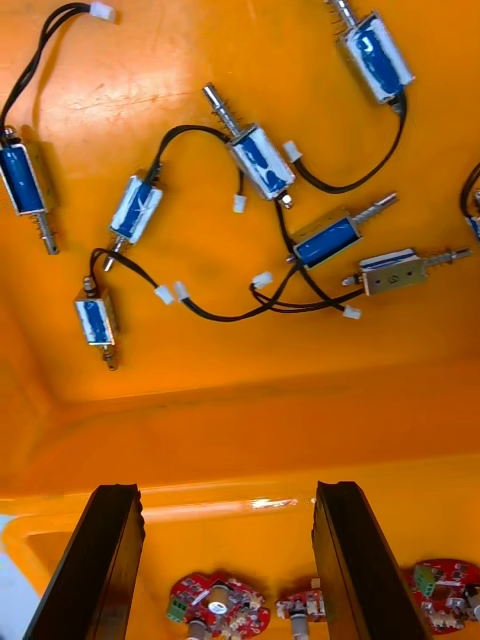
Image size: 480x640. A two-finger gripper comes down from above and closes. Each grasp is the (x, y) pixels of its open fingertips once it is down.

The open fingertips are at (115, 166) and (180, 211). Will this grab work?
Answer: Yes

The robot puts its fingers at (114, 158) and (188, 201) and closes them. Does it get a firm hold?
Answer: Yes

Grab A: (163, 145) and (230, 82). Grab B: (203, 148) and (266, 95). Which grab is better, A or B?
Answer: B

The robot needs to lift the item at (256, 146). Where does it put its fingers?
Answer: [[217, 176], [287, 118]]

